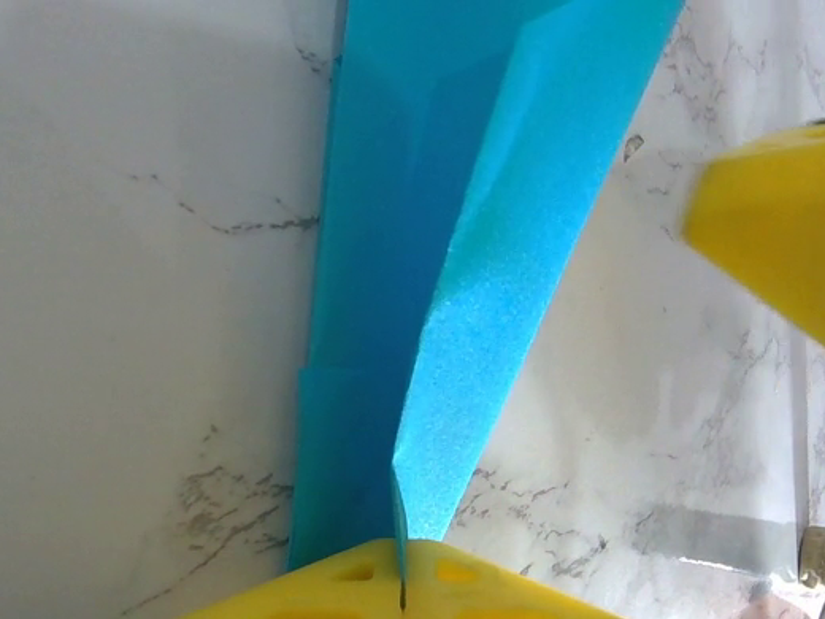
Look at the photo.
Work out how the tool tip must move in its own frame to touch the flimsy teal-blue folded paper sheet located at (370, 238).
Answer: 5 millimetres to the left, 48 millimetres up and 15 millimetres forward
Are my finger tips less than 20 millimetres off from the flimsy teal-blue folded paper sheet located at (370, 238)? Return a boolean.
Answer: False
